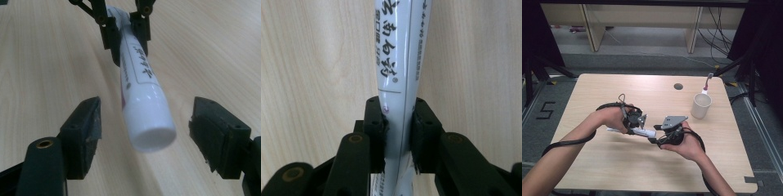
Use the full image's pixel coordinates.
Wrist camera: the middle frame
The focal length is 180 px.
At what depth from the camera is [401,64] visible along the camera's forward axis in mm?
64

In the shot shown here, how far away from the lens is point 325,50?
0.508 ft

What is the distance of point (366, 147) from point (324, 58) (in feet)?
0.397

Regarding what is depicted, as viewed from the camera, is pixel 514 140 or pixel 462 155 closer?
pixel 462 155

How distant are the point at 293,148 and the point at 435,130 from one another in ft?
0.547

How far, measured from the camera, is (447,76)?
15.5cm

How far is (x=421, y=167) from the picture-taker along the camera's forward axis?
73 millimetres

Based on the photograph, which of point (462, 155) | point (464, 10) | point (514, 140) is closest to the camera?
point (462, 155)

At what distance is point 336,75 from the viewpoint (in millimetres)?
159

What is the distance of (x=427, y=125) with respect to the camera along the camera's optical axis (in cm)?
6.9

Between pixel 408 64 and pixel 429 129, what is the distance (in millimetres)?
26

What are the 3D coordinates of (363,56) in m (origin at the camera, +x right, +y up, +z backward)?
(-0.025, 0.036, -0.155)

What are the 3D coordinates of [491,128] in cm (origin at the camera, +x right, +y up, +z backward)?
(8.9, -2.7, -16.3)

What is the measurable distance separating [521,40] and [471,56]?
3.9cm

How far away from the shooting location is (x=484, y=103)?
0.158 metres

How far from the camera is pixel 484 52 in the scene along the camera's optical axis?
0.490 ft
